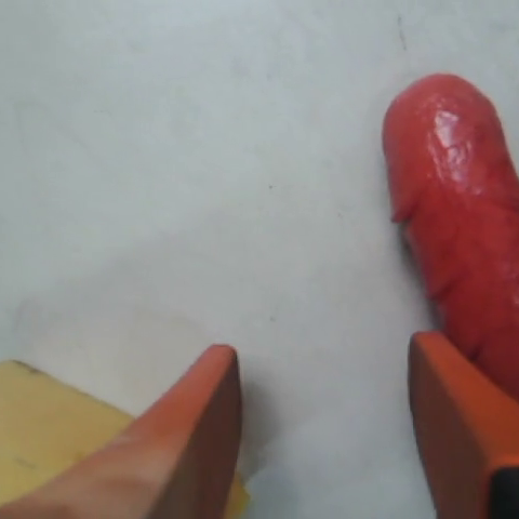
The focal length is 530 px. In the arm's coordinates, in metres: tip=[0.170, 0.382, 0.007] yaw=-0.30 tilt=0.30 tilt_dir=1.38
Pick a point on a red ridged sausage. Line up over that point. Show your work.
Red ridged sausage: at (492, 269)
Spot straight below the gripper: (331, 361)
Offset right in the picture ≈ 0.032 m
Offset up in the picture ≈ 0.029 m
Picture right, in the arm's axes = (cos(yaw), sin(yaw)) = (cos(-0.30), sin(-0.30)) = (0.955, -0.296)
Picture up, in the arm's axes = (-sin(yaw), cos(yaw)) = (0.296, 0.955)
Move = offset right × picture right + offset up × picture up = 0.032 × (0.955, -0.296) + 0.029 × (0.296, 0.955) = (0.039, 0.018) m
Goal = tip + move = (0.170, 0.382) + (0.039, 0.018) = (0.209, 0.400) m
Length of the move = √(0.039² + 0.018²) = 0.043 m
Lined up already (within 0.02 m)? 0.043 ≥ 0.02, so no
